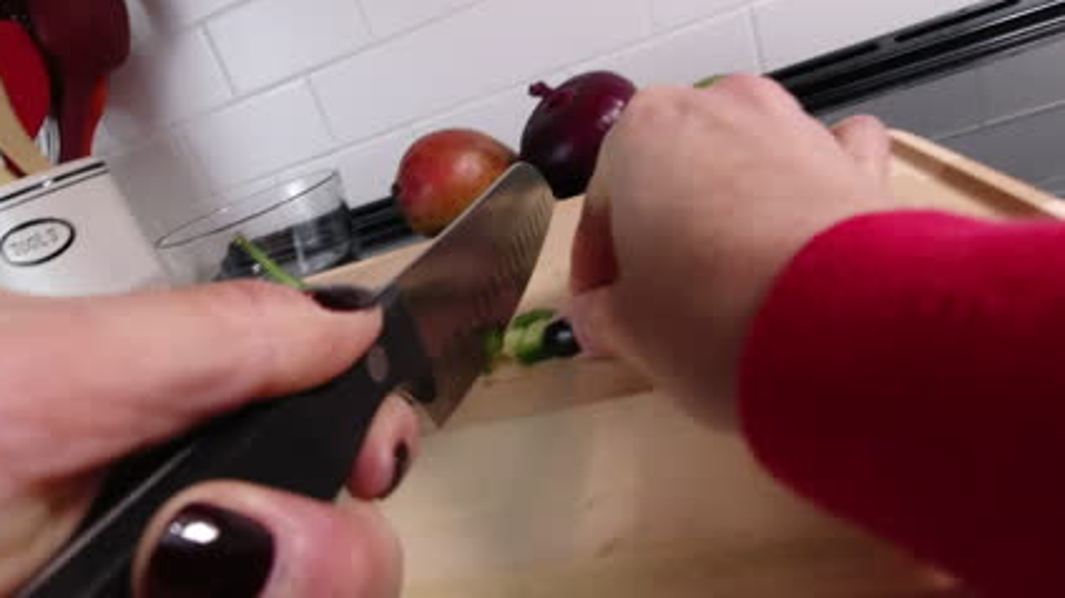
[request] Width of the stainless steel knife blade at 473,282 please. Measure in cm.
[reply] 4.6 cm
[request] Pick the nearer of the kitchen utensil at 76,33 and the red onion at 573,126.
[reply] the red onion
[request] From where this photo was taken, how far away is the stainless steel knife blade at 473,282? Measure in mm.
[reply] 370 mm
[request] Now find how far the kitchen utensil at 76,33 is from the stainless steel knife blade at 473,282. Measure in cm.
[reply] 42.7 cm
